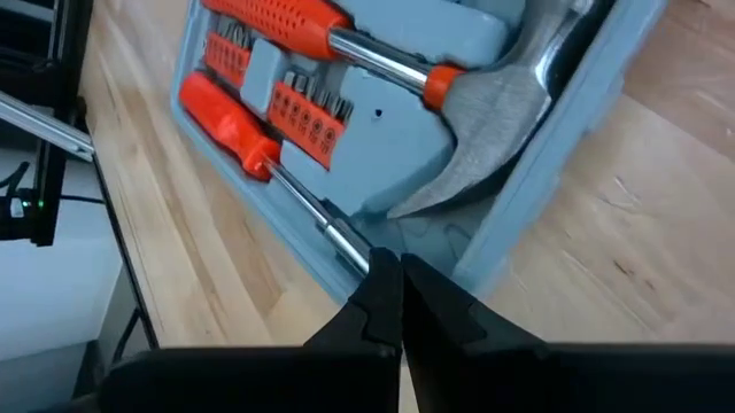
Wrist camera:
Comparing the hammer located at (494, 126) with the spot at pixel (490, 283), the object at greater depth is the spot at pixel (490, 283).
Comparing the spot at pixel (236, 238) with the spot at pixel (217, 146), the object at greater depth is the spot at pixel (236, 238).
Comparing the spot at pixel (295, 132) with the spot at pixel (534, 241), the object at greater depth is the spot at pixel (295, 132).
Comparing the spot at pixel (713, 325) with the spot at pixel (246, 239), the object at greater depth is the spot at pixel (246, 239).
